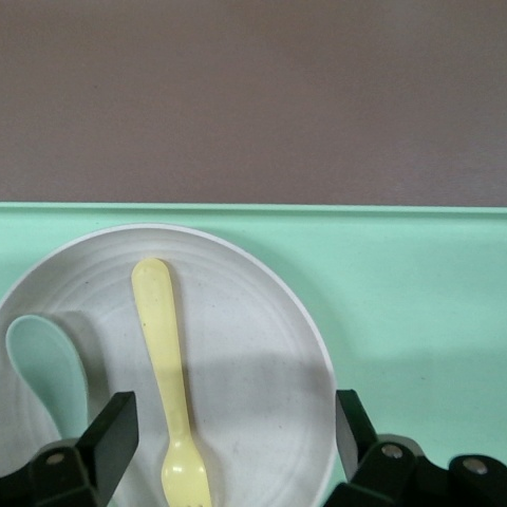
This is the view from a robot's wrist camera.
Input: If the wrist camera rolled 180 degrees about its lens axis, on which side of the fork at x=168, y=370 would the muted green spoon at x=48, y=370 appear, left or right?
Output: right
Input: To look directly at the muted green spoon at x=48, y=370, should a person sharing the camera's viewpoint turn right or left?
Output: left
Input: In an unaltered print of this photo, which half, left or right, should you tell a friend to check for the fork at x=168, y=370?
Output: left
